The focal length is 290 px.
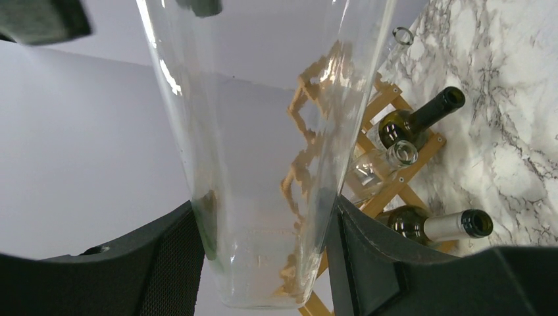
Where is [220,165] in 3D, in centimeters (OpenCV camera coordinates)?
(-1.7, 0.1, 8.2)

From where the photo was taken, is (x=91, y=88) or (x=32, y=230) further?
(x=91, y=88)

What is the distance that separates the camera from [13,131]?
628 mm

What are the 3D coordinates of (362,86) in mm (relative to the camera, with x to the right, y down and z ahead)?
(21, -19, 73)

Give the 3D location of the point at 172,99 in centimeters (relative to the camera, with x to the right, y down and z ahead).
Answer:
(-2.6, -1.5, 6.8)

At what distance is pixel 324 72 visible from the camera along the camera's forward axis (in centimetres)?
6.8

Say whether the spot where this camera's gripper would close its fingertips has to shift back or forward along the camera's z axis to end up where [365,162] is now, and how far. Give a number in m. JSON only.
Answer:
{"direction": "forward", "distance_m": 0.231}

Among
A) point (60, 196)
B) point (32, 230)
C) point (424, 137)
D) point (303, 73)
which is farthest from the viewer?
point (60, 196)

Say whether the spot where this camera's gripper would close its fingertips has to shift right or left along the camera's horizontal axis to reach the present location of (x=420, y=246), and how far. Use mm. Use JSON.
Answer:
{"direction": "right", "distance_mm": 46}

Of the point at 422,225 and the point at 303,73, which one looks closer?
the point at 303,73

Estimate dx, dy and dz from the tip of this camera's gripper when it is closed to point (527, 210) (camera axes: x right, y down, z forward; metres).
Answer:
(0.279, 0.035, 0.162)

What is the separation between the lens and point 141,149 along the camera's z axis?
0.683 meters

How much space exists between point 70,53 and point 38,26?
3.023 ft

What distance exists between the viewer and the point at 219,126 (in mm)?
73

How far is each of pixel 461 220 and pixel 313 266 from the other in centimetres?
23.2

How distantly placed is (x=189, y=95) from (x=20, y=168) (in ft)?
2.463

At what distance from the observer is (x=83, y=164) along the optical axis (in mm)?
633

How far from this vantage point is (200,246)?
0.115m

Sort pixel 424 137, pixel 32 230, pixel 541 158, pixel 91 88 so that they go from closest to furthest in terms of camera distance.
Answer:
pixel 541 158 < pixel 424 137 < pixel 32 230 < pixel 91 88

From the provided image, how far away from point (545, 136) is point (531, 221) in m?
0.093

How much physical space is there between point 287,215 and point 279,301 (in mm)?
58

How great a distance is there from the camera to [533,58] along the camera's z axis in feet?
1.073

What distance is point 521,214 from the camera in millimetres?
317

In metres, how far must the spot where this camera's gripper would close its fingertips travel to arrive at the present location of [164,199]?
0.560

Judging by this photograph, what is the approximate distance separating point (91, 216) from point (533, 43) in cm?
78.0

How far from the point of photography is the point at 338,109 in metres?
0.075
